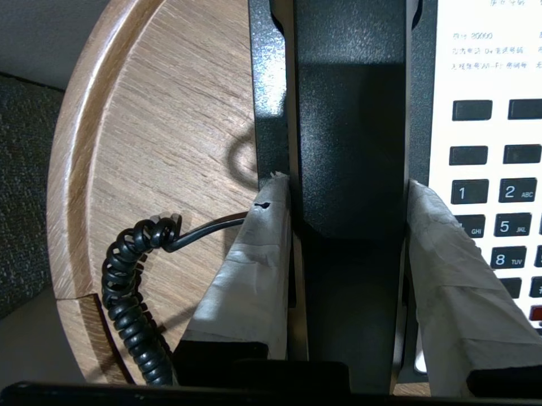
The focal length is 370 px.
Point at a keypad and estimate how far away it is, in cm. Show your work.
Pixel: (516, 188)
Edges: (500, 191), (535, 189)
Apparent span = sqrt((535 - 500)^2 + (191 - 189)^2) = 35 px
Real span: about 1.5 cm
Depth = focal length * real span / apparent span = 370 * 1.5 / 35 = 15.9 cm
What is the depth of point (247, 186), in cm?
19.2
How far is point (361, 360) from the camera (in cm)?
9.9
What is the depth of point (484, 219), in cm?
15.5
